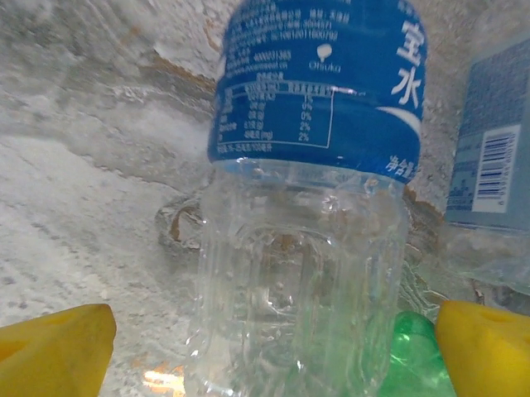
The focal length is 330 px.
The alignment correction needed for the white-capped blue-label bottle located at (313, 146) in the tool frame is 0.9 cm to the right and 5.0 cm up.
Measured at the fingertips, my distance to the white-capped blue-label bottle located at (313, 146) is 5.1 cm.
